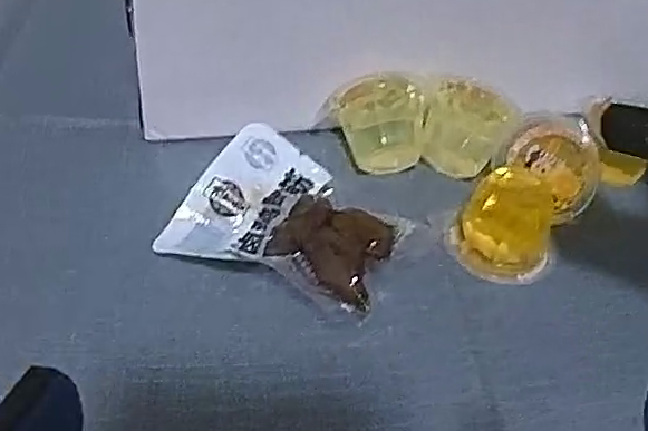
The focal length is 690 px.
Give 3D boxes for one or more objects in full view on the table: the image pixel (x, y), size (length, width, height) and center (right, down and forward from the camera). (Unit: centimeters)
- brown snack package: [336, 246], [4.3, 3.3, 1.6], [0.2, 1.5, 25.3] cm

